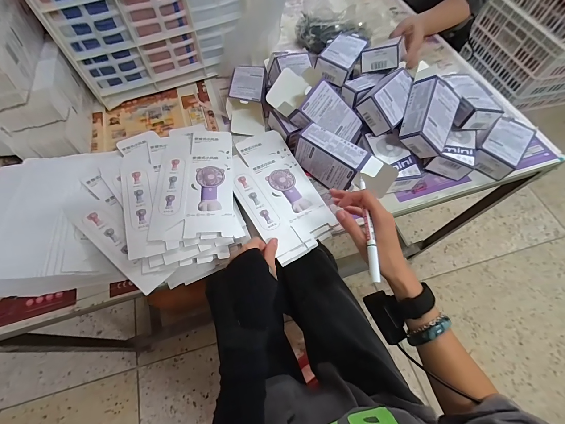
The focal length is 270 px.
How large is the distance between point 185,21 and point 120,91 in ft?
0.728

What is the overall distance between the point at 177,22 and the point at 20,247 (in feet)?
1.672

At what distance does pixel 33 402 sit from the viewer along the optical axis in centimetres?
93.9

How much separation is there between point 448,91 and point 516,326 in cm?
110.0

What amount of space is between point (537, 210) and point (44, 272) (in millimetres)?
1973

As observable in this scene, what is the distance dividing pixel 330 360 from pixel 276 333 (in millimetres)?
125

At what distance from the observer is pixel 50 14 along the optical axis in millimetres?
451

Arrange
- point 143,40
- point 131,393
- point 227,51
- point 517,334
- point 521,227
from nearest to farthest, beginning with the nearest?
point 143,40 < point 227,51 < point 131,393 < point 517,334 < point 521,227

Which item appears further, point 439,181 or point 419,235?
point 419,235

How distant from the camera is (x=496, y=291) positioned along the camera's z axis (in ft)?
3.845

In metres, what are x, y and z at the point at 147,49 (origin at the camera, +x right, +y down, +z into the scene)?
(-0.293, -0.352, 0.564)

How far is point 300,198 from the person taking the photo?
482 mm

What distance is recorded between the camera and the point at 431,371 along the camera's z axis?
0.355 m

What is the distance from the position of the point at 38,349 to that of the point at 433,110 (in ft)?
3.063

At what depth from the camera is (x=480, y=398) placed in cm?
32.0

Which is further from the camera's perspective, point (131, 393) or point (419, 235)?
point (419, 235)

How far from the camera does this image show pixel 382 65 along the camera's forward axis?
1.940 feet

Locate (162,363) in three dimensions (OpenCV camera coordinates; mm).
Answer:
(-455, 571, 998)

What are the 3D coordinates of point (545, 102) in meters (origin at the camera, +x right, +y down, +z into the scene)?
(1.668, -0.695, 1.720)

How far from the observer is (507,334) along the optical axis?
42.76 inches

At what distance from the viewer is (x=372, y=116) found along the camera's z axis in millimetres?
529

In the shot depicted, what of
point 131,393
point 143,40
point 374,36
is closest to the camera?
point 143,40

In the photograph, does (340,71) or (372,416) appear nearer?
(372,416)
